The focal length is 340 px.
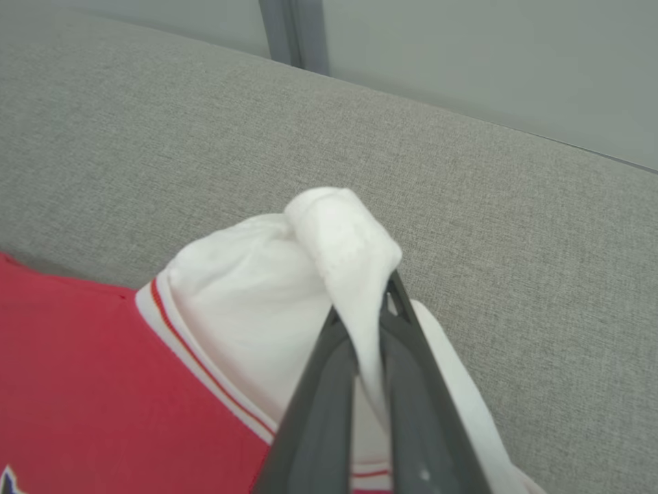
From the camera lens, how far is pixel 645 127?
45.6cm

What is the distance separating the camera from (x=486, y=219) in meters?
0.200

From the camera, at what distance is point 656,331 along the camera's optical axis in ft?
0.560

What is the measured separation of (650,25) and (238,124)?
1.606ft

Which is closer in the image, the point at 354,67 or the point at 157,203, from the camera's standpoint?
the point at 157,203

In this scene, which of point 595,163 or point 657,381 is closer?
point 657,381

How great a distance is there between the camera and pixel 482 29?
0.440 meters

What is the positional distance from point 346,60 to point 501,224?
0.494 metres

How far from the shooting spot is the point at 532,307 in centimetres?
17.7

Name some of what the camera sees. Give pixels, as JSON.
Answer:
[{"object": "white sleeve", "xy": [248, 296]}]

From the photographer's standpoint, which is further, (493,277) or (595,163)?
(595,163)

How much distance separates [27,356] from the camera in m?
0.153

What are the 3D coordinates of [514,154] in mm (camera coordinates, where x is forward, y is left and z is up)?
(226, -129, 65)

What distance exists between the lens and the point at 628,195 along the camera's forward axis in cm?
21.1

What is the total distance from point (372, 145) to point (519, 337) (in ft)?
0.487

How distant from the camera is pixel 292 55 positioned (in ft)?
1.902

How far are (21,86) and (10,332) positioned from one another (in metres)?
0.202

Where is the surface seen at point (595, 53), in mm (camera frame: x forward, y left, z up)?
(404, -347, 253)
